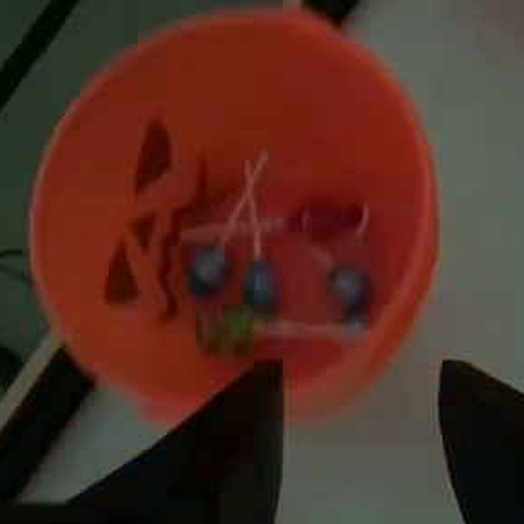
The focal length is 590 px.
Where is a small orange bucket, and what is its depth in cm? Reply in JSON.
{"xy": [231, 193], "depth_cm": 30.6}
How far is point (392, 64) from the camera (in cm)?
32.4
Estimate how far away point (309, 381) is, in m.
0.19
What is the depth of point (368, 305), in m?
0.28
